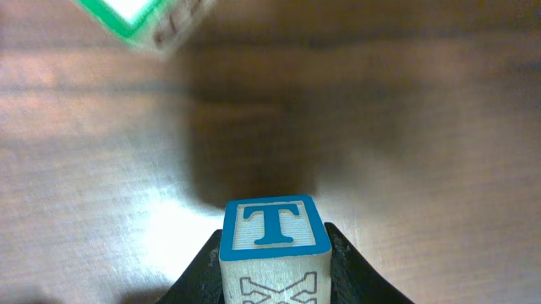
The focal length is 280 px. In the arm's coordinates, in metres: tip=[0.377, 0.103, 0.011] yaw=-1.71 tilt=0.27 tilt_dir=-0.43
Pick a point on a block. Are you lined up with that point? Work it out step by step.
Block: at (275, 244)
Going straight down, the gripper lands at: (267, 251)
Offset right in the picture ≈ 0.000 m
Offset up in the picture ≈ 0.014 m
Picture right, in the arm's axes = (cos(yaw), sin(yaw)) = (cos(-1.71), sin(-1.71)) = (-0.139, -0.990)
Picture up, in the arm's axes = (-sin(yaw), cos(yaw)) = (0.990, -0.139)
Move = offset right × picture right + offset up × picture up = 0.000 × (-0.139, -0.990) + 0.014 × (0.990, -0.139) = (0.014, -0.002) m
New position = tip + move = (0.377, 0.103) + (0.014, -0.002) = (0.391, 0.101) m
Distance to move = √(0.014² + (-0.002)²) = 0.014 m
Lined up (within 0.02 m)? 0.014 < 0.02, so yes
